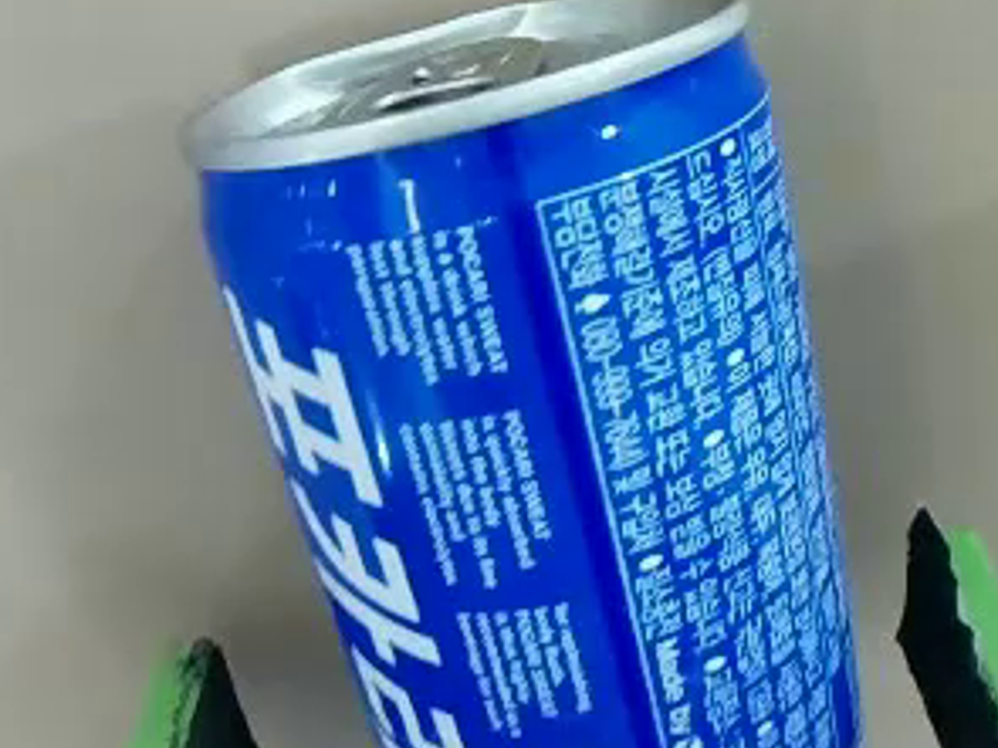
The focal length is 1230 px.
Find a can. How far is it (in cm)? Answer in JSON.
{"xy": [505, 228], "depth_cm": 8.5}
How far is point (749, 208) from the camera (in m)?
0.093
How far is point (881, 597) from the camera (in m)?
0.157
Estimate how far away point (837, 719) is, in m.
0.111
